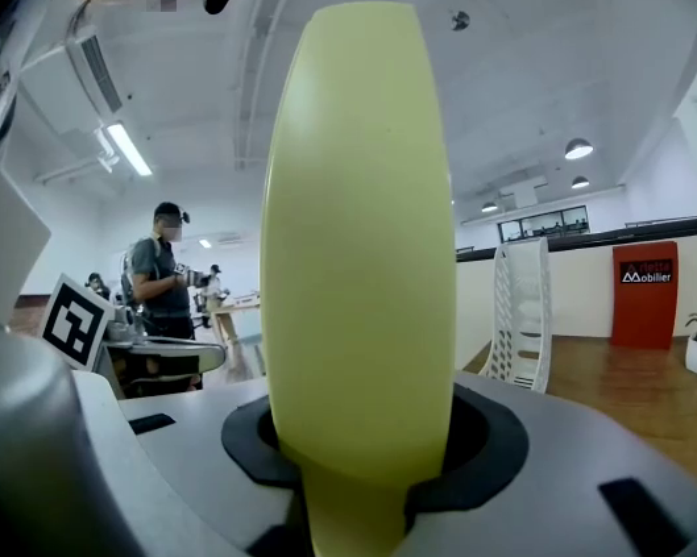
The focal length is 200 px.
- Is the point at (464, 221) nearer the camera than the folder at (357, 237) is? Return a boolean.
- False
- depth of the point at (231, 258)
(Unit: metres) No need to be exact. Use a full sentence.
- Along the camera's viewing axis, the point at (231, 258) is 4.90 m out.
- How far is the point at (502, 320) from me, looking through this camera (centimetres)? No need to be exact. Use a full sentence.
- The estimated depth of the point at (502, 320) from the camera is 30 cm.
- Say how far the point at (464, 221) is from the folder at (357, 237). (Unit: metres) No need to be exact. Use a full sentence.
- Between the point at (464, 221) and the folder at (357, 237), the distance is 6.93 m.
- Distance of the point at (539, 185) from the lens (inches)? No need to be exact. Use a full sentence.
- Seen from the camera, the point at (539, 185) lies at a depth of 136 in.
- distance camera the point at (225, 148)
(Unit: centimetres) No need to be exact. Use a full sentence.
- The point at (225, 148) is at a depth of 267 cm.
